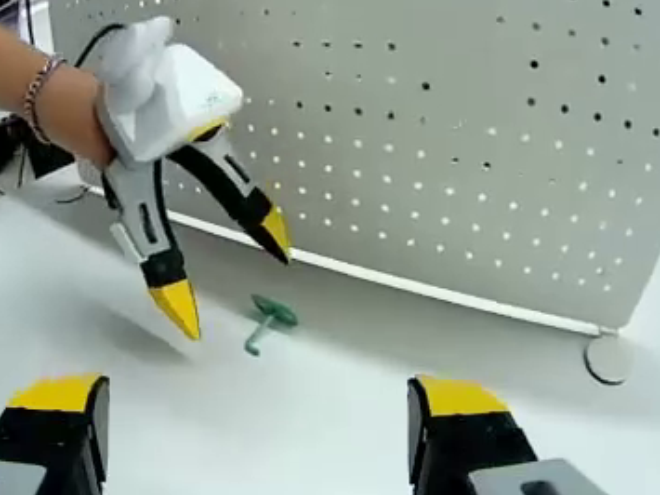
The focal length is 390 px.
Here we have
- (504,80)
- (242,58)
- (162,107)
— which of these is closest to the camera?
(162,107)

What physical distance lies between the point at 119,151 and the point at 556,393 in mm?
349

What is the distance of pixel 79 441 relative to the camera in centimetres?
6.5

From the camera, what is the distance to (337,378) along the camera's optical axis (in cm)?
27.2

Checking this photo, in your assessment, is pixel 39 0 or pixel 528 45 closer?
pixel 528 45

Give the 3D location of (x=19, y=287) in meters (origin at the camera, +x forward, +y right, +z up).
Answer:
(0.317, -0.319, -0.054)

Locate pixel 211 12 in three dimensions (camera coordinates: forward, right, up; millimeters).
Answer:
(289, -98, 207)

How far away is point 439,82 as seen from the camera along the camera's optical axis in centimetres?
25.4

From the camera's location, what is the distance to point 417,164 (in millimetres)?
294

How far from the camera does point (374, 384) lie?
0.879 ft

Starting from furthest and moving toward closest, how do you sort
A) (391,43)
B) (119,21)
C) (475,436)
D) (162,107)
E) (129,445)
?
(119,21) → (391,43) → (129,445) → (162,107) → (475,436)

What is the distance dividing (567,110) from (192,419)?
0.32 meters

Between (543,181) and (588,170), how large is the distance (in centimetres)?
3.7

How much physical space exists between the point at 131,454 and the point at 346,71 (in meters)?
0.31

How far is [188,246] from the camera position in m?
0.41

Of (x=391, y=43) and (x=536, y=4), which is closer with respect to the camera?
(x=536, y=4)

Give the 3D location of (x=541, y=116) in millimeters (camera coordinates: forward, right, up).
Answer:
(235, 152, 83)

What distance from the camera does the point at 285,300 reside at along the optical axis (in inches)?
13.38

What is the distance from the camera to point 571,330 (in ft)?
0.99

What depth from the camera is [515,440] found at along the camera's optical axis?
3.12 inches

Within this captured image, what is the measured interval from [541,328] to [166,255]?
30.9 cm

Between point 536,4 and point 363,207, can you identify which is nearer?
point 536,4

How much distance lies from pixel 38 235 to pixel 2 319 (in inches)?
6.65
